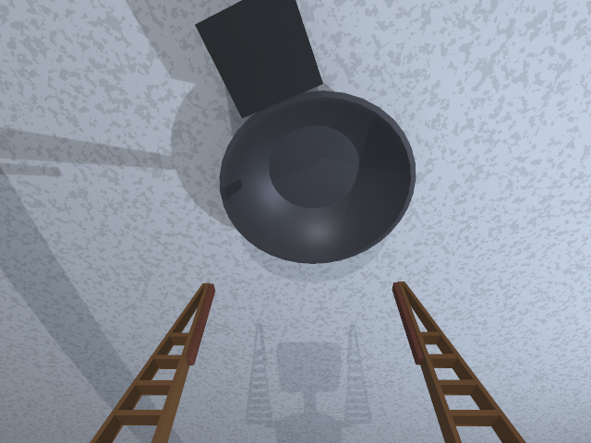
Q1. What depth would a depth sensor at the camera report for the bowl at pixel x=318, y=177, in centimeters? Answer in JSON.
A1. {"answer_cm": 22.1}

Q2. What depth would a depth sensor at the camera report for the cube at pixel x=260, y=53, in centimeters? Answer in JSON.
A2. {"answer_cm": 14.0}

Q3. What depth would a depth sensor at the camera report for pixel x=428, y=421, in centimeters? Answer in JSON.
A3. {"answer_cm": 46.1}

